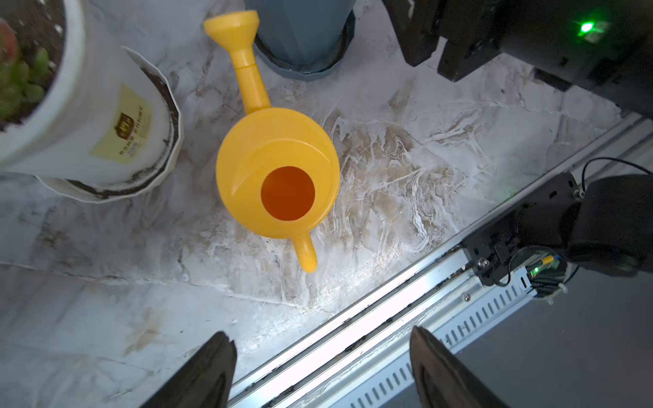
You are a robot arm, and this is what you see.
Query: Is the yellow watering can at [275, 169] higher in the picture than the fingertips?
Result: yes
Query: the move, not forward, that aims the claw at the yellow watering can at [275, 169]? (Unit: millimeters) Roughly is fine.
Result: left by 34 mm; up by 39 mm
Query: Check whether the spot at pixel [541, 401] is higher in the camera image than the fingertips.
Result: no
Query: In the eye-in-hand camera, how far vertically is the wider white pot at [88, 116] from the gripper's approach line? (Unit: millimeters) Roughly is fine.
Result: up by 73 mm
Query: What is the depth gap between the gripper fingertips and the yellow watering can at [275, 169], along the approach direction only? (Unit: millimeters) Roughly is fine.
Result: roughly 101 mm
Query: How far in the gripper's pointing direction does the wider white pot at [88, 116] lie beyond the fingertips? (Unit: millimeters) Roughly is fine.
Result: roughly 109 mm
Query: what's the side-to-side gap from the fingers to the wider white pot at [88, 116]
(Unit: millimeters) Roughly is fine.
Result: left by 164 mm
